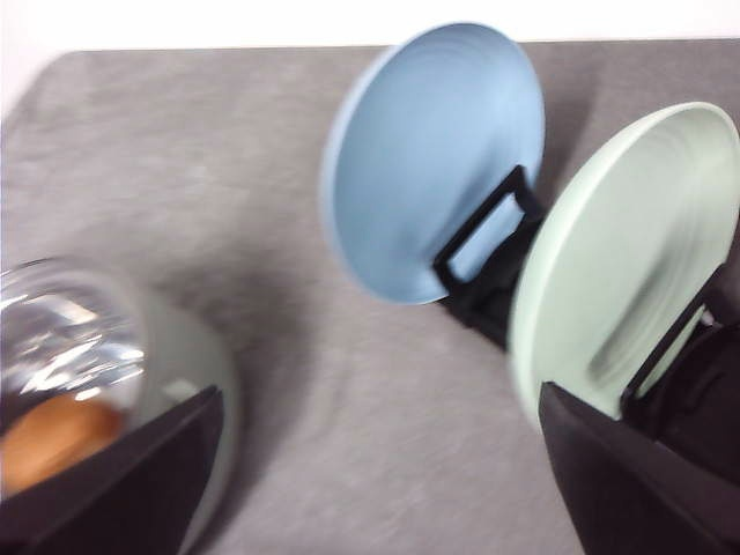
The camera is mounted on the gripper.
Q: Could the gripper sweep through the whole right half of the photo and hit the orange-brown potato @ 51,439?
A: no
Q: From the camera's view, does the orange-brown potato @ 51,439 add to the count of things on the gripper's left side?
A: yes
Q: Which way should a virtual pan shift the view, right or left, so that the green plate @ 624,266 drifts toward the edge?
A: left
